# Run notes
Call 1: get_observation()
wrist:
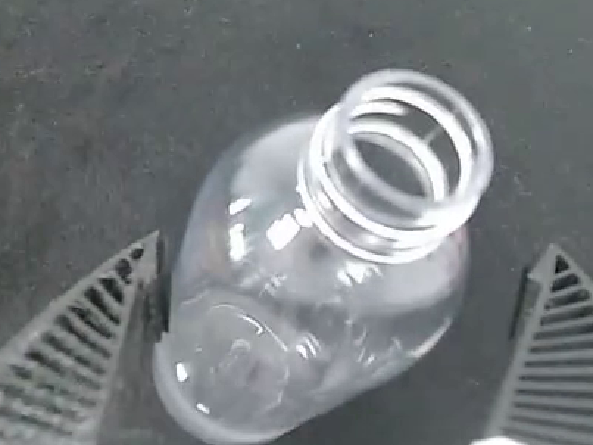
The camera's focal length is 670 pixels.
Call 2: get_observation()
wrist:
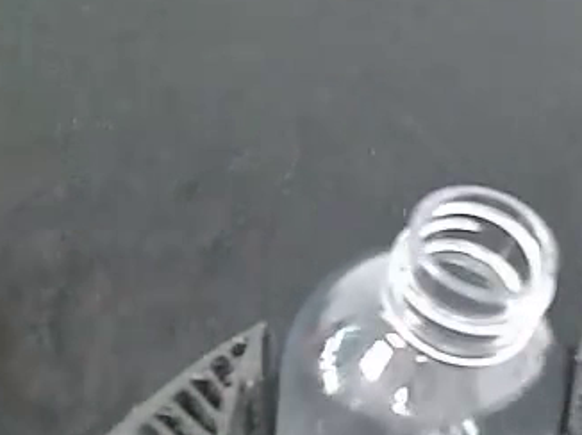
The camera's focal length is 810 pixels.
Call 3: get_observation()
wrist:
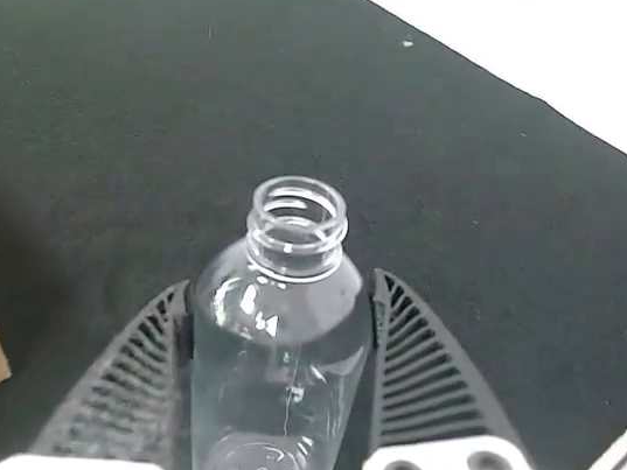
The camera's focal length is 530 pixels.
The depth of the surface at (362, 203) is 10.9 inches.
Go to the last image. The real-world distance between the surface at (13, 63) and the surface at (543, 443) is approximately 13.2 inches.
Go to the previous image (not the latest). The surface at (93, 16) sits 11.3 inches from the camera.
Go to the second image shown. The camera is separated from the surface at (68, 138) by 10.0 inches.
